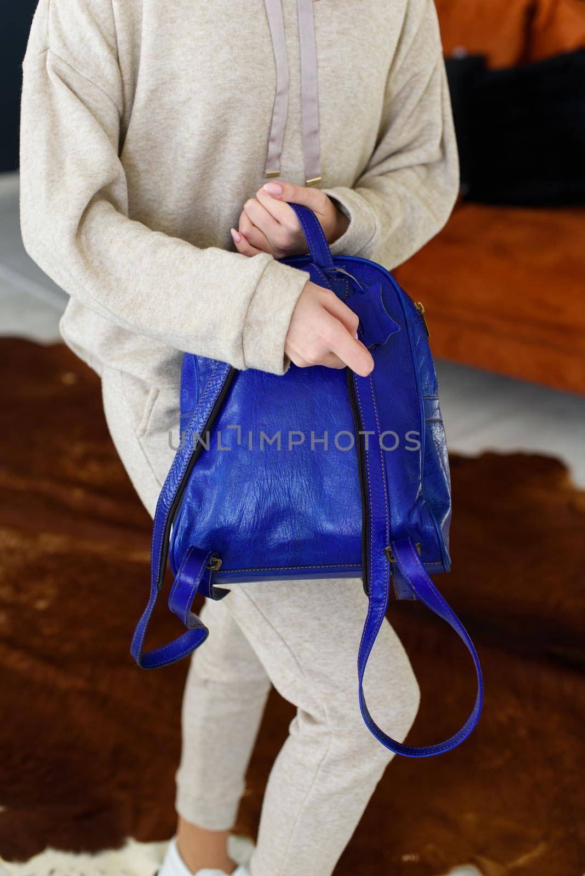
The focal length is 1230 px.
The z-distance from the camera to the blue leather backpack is 1.2m.
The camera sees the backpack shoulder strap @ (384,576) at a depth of 1.2m.
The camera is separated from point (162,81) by 1.2m.
